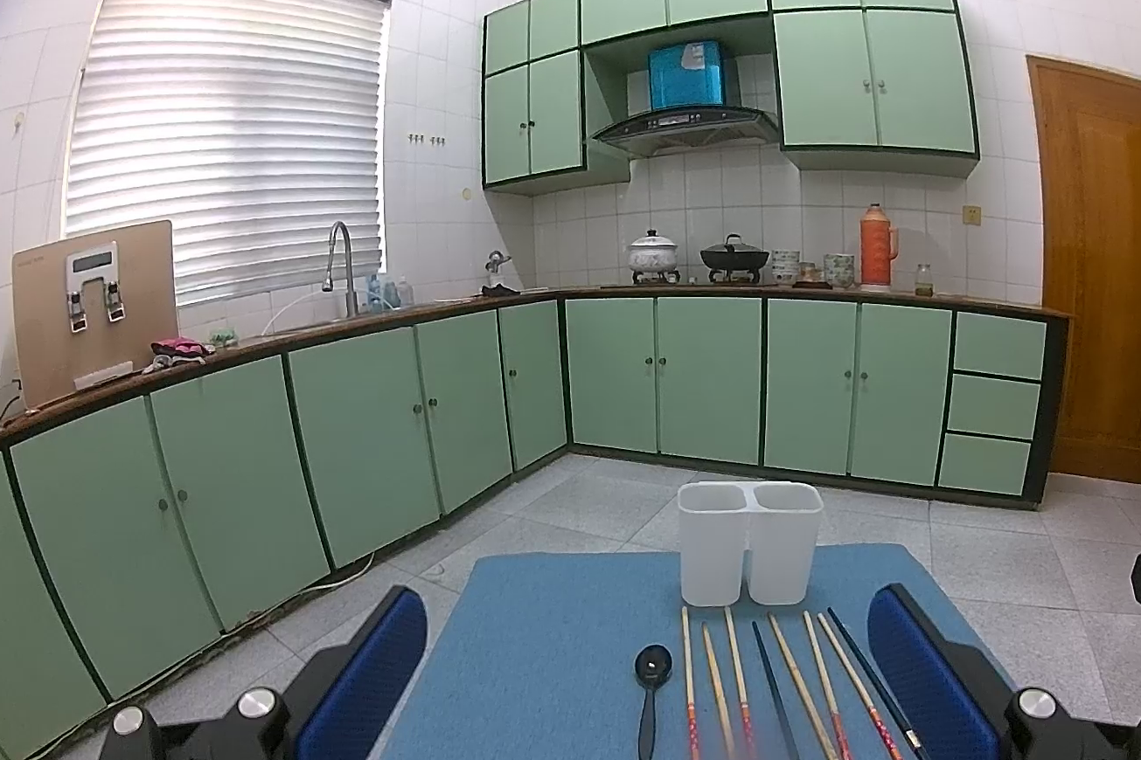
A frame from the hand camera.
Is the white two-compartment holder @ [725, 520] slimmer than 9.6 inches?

Yes.

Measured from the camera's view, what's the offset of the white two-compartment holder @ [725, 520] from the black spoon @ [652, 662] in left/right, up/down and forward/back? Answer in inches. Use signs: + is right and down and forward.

2.8, -5.0, 2.3

